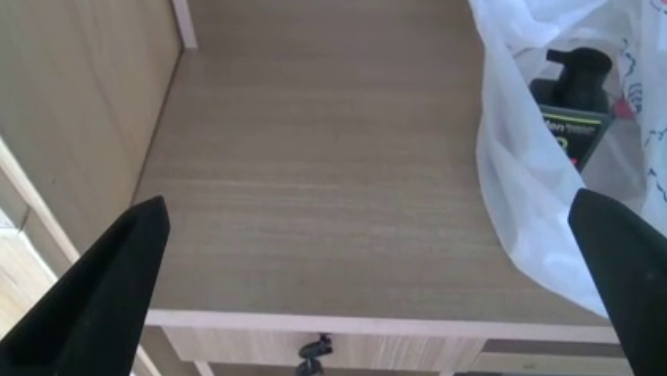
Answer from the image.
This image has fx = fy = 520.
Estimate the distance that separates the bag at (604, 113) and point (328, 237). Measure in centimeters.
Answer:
approx. 22.8 centimeters
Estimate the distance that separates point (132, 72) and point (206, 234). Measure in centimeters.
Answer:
approx. 15.1 centimeters
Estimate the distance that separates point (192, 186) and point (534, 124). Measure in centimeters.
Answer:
approx. 28.6 centimeters
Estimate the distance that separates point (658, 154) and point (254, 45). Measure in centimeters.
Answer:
approx. 40.5 centimeters
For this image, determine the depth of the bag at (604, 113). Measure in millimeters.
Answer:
approx. 397 millimeters
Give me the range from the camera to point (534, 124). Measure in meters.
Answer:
approx. 0.395 meters
